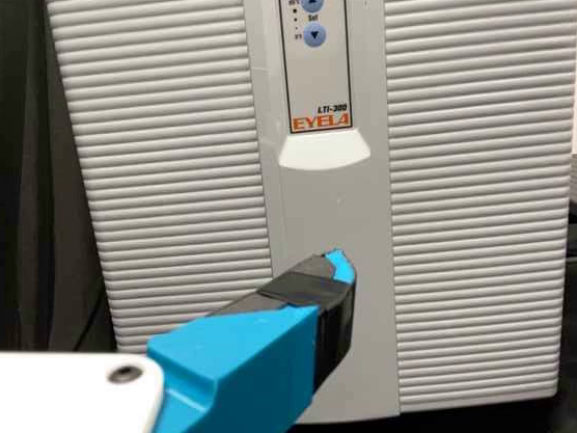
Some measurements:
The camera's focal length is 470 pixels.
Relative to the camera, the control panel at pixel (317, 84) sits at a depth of 30 cm.
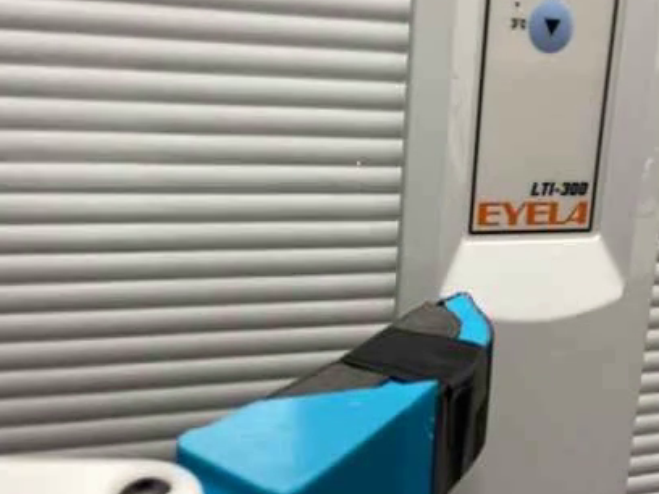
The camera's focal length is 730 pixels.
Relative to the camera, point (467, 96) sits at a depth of 19 cm.
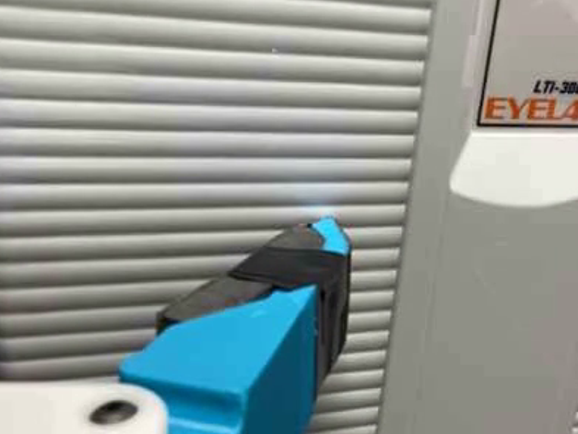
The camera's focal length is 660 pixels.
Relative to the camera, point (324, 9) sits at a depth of 13 cm.
